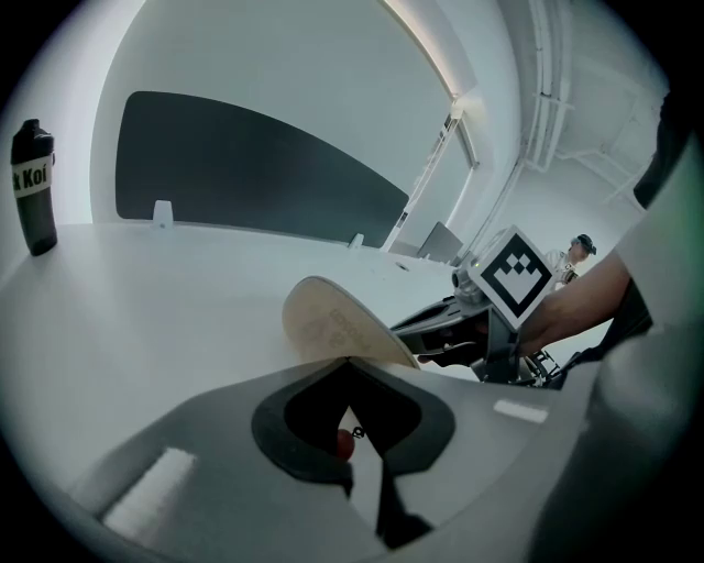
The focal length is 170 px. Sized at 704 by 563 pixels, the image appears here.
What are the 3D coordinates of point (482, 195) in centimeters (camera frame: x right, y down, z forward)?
(124.3, -78.7, 121.5)

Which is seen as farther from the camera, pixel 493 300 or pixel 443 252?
pixel 443 252

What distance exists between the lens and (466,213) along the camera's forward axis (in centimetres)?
135.9

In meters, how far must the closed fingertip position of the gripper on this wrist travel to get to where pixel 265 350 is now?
0.122

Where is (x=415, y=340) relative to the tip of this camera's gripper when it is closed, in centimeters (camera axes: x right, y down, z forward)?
(6.2, 1.2, 5.5)

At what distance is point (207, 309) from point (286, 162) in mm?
322

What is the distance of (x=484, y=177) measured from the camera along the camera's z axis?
116.3 centimetres

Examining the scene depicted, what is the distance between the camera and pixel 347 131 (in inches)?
17.83

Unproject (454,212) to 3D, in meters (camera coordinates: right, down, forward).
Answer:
(1.058, -0.667, 1.445)

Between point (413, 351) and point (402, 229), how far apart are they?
1091 mm

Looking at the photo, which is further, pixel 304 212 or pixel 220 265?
pixel 304 212

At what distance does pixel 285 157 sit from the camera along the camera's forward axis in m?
0.295

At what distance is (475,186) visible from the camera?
124.2 cm

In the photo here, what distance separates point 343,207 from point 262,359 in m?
0.434

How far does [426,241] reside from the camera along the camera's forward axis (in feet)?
2.941

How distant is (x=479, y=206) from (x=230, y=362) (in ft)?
6.586

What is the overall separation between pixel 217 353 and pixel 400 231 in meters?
1.170

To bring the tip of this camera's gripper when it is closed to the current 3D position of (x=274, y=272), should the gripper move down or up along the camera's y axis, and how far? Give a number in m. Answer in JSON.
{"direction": "up", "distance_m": 0.066}

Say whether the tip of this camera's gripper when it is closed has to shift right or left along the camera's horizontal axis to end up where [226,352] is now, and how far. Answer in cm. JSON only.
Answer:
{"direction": "left", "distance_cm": 13.8}

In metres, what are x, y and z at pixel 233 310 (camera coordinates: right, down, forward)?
(-0.148, 0.041, 0.187)

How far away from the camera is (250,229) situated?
356 mm

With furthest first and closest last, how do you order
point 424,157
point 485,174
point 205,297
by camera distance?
point 485,174 → point 424,157 → point 205,297

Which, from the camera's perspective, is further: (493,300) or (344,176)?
(344,176)

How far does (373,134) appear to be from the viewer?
50.7cm

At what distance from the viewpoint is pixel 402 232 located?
1.135 meters

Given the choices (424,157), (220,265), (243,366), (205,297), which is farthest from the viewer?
(424,157)

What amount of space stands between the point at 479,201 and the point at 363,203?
4.881 feet
